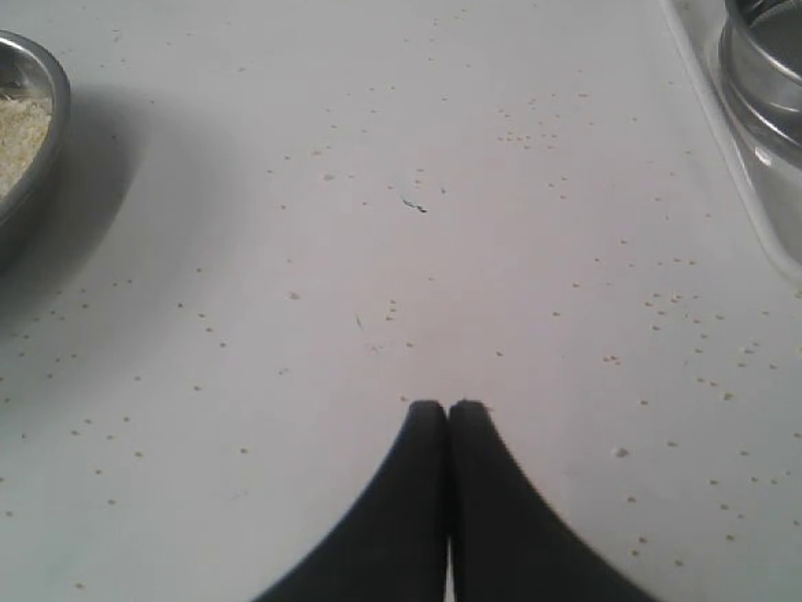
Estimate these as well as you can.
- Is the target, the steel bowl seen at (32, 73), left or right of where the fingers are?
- Left.
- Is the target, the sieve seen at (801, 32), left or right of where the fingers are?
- Right.
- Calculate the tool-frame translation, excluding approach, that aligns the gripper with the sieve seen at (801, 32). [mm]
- 204 mm right, 62 mm up.
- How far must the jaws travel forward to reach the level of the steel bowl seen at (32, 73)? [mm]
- 277 mm.
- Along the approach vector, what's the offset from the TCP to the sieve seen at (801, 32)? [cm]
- 30.8 cm.
